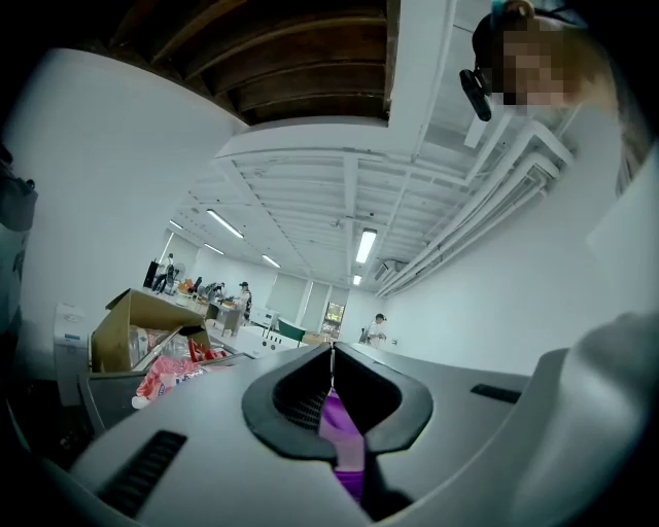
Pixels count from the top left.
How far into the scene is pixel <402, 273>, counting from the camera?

The camera is 2.96 m from pixel <402, 273>.

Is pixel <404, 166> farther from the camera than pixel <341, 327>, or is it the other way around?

Pixel <341, 327> is the more distant one.

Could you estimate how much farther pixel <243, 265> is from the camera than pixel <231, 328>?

1.16 m behind.

